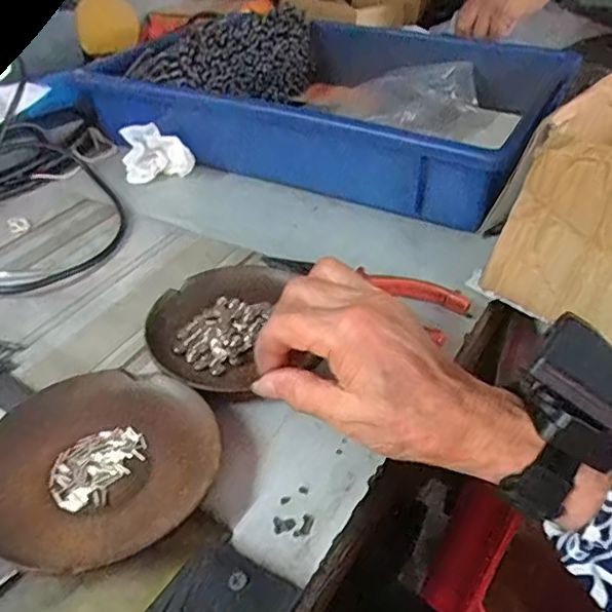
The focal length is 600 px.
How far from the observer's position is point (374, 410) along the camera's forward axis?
26.9 cm

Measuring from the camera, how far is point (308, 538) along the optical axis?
0.889 ft

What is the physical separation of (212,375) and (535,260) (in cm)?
21.6

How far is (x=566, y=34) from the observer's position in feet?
3.207

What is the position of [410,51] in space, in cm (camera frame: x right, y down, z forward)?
(11.3, -27.7, 65.3)

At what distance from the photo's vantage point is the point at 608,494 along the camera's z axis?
0.258 meters

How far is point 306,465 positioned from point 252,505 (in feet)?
0.113

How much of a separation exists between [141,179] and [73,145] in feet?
0.311

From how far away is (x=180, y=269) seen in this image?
0.445 m

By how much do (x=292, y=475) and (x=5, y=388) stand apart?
0.178 meters

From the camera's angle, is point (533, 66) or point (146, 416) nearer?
point (146, 416)

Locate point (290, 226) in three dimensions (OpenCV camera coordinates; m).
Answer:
(-0.013, -0.065, 0.492)

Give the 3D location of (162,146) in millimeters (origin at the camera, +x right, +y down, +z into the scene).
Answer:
(-129, -144, 540)

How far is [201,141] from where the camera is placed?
559 millimetres

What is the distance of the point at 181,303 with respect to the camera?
389mm

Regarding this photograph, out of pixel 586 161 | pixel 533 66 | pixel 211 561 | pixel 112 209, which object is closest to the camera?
pixel 211 561

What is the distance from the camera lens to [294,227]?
0.490 meters

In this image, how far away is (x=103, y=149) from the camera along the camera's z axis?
1.995ft

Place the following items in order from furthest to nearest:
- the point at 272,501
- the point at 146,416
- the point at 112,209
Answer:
the point at 112,209 → the point at 146,416 → the point at 272,501

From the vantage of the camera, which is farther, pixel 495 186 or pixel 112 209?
pixel 112 209

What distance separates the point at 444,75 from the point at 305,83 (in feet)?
0.575

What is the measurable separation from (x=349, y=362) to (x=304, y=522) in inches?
3.06

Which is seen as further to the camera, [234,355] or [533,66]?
[533,66]
